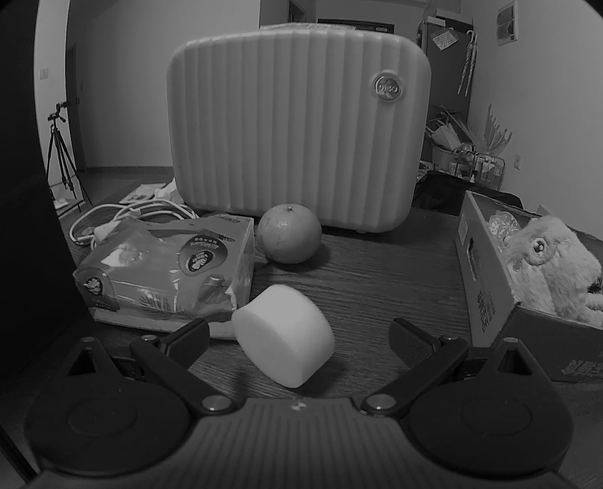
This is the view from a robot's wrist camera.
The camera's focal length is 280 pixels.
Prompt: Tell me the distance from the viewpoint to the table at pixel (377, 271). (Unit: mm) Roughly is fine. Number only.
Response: 279

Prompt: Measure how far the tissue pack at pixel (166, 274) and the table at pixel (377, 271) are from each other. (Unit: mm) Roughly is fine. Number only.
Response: 198

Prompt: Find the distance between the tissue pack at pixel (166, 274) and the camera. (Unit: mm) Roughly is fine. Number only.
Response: 180

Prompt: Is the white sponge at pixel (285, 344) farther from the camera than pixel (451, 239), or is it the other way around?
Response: pixel (451, 239)

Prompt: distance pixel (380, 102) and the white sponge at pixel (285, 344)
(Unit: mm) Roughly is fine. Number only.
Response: 234

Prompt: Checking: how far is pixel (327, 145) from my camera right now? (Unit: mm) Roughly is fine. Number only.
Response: 276

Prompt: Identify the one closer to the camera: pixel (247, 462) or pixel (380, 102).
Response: pixel (247, 462)

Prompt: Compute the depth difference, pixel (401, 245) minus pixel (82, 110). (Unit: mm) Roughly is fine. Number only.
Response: -2276

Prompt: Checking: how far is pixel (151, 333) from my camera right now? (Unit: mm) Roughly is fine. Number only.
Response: 198

